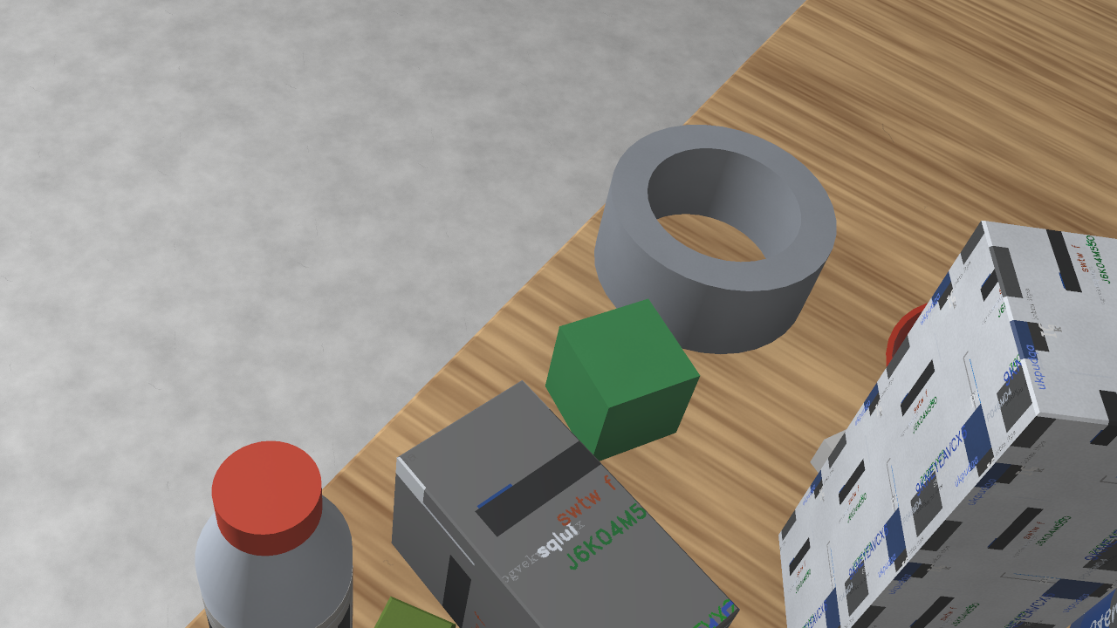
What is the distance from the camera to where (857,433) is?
1.300 ft

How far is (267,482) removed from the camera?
0.31 m

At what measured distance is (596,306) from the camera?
53.9 centimetres

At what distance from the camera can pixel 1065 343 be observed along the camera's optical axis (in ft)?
0.96

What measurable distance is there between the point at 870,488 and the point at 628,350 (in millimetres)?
127

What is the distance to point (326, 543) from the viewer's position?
32.6cm

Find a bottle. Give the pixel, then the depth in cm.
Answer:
[274,544], 30.5 cm

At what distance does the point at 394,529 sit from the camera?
43.2 centimetres

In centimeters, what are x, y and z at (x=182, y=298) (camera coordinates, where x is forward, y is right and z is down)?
(150.7, -51.7, -2.1)

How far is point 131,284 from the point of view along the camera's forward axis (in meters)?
1.51

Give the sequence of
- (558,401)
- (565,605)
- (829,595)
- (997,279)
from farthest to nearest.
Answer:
(558,401) → (829,595) → (565,605) → (997,279)

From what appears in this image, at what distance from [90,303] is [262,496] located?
4.257 ft

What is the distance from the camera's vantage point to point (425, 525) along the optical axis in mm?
402

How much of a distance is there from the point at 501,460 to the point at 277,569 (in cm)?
10.3

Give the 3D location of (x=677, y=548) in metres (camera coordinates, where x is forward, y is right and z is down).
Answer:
(0.385, 0.042, 0.082)

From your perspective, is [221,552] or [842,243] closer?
[221,552]

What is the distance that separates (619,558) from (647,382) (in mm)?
98

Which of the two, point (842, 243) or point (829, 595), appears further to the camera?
point (842, 243)
